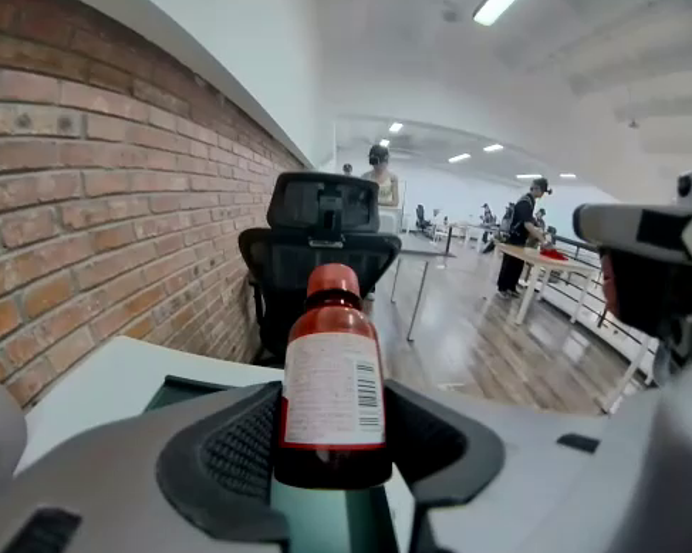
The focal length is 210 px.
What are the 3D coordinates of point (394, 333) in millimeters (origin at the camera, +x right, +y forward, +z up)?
(459, 1979, -535)

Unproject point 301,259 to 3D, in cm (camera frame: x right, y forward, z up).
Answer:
(-13.5, 65.0, 5.3)

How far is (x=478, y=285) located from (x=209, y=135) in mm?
3895

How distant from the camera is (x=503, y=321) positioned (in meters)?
2.244

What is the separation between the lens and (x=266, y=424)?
8.3cm

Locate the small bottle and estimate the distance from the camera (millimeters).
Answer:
[333,370], 95 millimeters

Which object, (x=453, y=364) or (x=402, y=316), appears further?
(x=402, y=316)

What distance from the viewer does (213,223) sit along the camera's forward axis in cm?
75.5

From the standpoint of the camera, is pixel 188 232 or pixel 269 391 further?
pixel 188 232

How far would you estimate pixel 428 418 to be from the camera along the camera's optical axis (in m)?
0.075

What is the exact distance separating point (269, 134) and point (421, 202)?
4.780 m

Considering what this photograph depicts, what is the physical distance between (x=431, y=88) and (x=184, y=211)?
326.9 centimetres

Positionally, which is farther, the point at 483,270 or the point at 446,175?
the point at 446,175

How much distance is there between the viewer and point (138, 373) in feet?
0.897

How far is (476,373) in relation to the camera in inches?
58.76

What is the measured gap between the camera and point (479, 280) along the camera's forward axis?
140.79 inches

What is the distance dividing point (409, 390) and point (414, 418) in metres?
0.016

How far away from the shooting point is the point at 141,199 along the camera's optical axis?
15.30 inches
